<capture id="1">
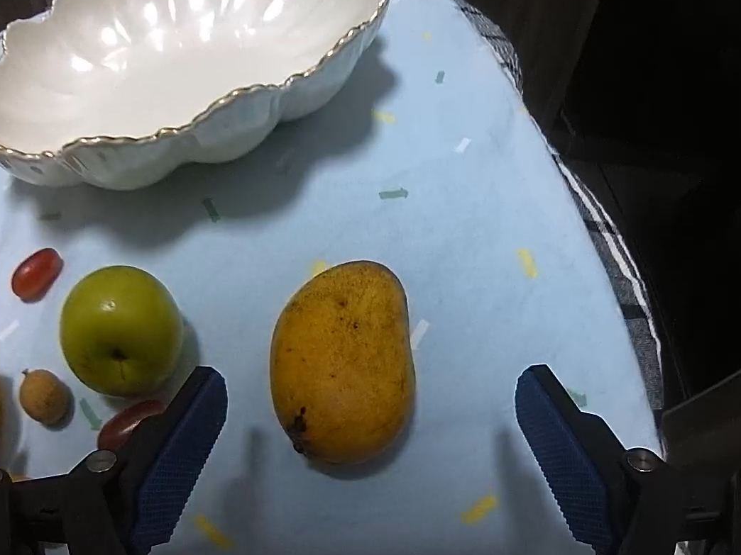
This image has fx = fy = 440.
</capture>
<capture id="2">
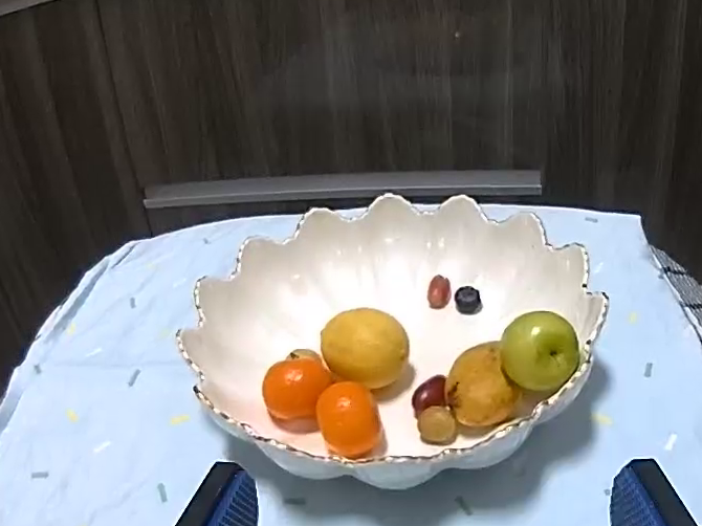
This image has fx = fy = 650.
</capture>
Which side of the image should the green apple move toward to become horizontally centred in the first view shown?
Right.
